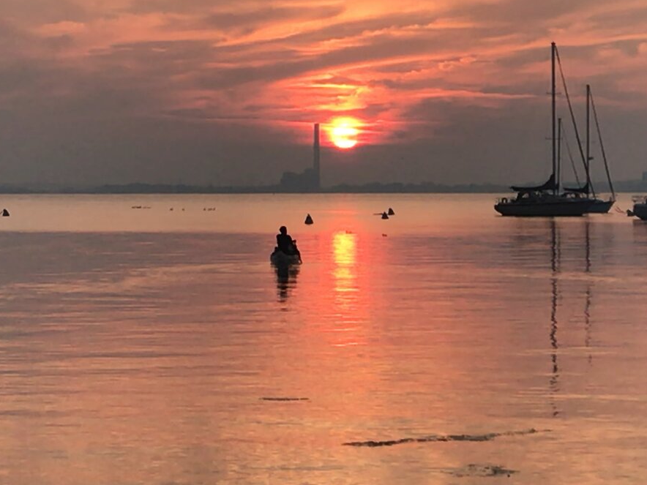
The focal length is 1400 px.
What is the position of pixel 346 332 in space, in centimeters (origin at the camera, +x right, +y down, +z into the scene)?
(52, 202, 3146)

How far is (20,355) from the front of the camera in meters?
27.2

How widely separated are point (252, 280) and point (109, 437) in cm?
3245

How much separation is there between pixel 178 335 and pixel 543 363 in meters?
9.03

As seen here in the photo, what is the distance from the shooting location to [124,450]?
56.7ft

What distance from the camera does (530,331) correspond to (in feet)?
103

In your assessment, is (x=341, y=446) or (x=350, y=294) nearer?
(x=341, y=446)

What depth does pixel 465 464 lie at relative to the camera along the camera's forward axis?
16288mm

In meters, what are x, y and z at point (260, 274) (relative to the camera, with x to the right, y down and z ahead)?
(-2.44, 1.24, 54.20)

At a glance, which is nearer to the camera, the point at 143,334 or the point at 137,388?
the point at 137,388

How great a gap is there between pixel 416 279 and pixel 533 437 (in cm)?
3240

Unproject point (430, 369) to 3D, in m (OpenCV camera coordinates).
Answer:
(1.89, 2.24, 24.68)

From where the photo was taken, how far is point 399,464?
16322mm

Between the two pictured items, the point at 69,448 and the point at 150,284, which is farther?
the point at 150,284

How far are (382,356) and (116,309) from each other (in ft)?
43.2

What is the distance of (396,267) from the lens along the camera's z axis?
59.3 metres

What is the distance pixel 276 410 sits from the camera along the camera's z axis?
2025 centimetres

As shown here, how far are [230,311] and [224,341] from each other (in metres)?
7.60

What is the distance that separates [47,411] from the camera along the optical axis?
20255 mm

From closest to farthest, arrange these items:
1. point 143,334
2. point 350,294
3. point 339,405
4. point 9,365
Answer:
point 339,405
point 9,365
point 143,334
point 350,294

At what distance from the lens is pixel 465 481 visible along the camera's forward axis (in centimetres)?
1534

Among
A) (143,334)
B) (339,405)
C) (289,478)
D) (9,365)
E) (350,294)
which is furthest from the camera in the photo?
(350,294)

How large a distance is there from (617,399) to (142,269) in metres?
39.1
